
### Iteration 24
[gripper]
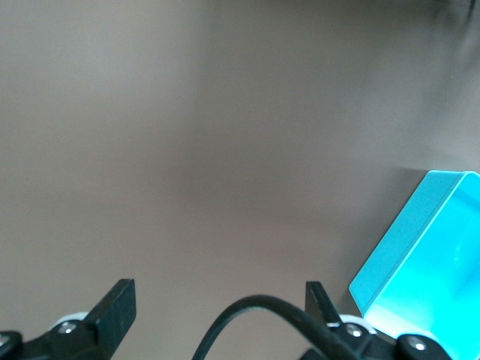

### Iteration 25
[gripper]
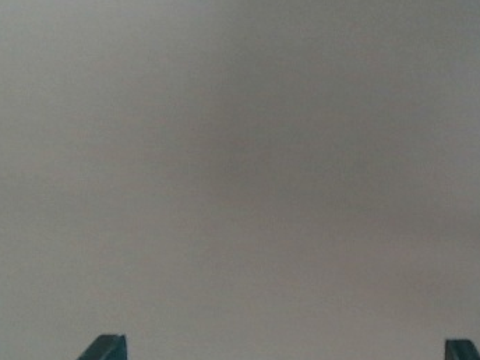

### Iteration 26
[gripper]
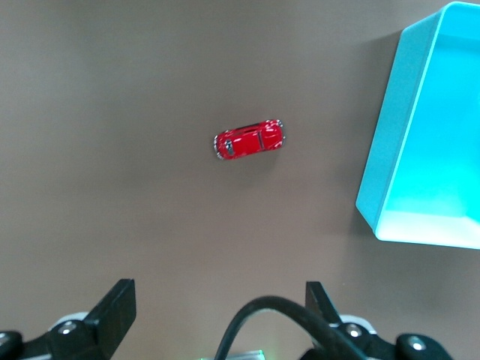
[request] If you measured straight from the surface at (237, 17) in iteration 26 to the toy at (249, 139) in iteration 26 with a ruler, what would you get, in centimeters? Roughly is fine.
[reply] 17 cm.
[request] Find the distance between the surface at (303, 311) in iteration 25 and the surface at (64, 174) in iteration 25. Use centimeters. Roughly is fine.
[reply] 29 cm.
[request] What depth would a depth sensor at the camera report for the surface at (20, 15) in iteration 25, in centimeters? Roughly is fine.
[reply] 56 cm.
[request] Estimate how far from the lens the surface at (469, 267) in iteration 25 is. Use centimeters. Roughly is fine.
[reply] 55 cm.
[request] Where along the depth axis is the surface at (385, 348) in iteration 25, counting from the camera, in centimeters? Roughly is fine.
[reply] 58 cm.
